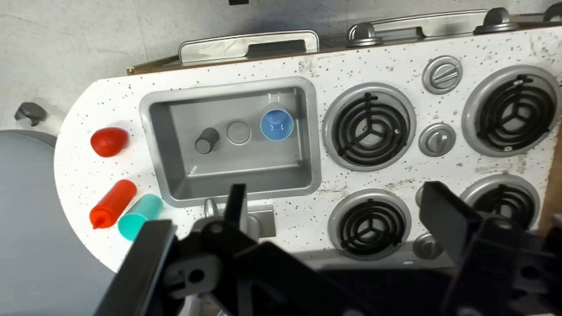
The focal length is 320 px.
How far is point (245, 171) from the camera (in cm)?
56.0
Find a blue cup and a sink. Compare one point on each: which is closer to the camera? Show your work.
Blue cup: at (276, 124), depth: about 46.7 cm
Sink: at (232, 159), depth: about 55.3 cm
Comparison: 46.7 < 55.3
Closer: blue cup
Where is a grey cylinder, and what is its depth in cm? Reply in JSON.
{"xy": [207, 140], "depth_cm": 48.2}
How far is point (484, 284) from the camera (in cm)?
8.1
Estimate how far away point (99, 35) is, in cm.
93.1
